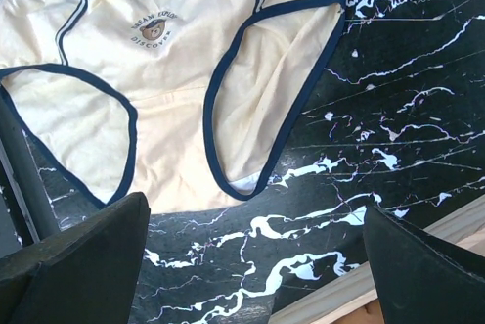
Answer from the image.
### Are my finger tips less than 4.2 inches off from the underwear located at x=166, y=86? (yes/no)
no

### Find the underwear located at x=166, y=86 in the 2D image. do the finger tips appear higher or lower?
lower

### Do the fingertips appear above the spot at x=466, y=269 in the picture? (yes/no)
yes

